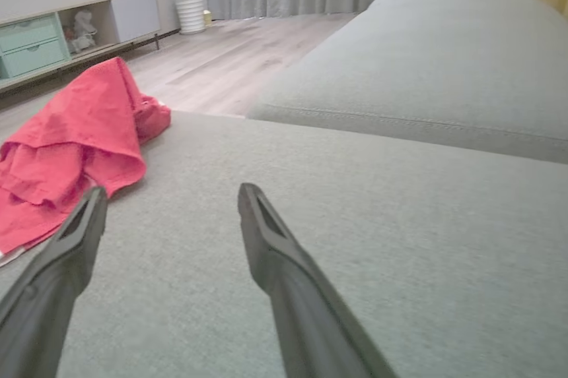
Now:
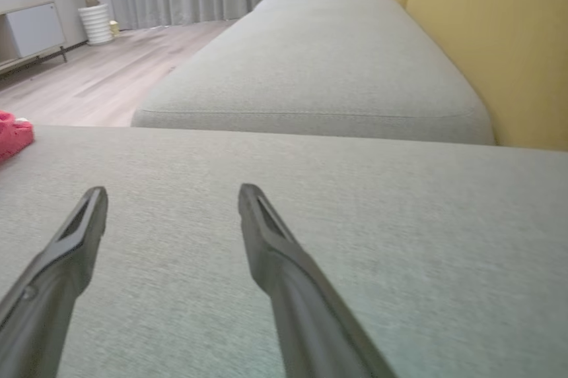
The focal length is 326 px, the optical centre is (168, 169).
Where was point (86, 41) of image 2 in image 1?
[178, 30]
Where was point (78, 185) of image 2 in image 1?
[235, 172]
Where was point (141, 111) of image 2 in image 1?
[262, 105]
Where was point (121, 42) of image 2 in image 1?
[213, 32]
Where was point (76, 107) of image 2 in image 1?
[169, 94]
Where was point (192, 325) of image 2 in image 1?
[404, 324]
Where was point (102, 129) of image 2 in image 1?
[237, 120]
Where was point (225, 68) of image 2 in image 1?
[358, 68]
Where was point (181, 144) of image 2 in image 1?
[332, 143]
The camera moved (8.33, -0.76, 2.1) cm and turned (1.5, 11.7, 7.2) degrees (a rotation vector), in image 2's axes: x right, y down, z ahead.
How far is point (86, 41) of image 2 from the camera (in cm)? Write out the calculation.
Same point in image 1: (178, 30)
Lens distortion: small
Without the rotation = (178, 30) rotated by (-1.5, -11.7, -7.2) degrees = (94, 41)
Shift in x = 94 − 86 = 8 px, too small to triangulate
Estimated depth ≈ 352.3 cm
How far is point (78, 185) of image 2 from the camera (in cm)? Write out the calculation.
Same point in image 1: (235, 172)
Lens distortion: small
Without the rotation = (235, 172) rotated by (-1.5, -11.7, -7.2) degrees = (168, 176)
Shift in x = 168 − 78 = 90 px
Pixels from centre = 168 − 168 = 0 px
Depth = (focal length × move right − pixels from centre × move ahead) / shift = (326 × 8.33 − 0 × 2.1) / 90 = (2715.58 − 0) / 90 = 2715.58 / 90 = 30.2 cm
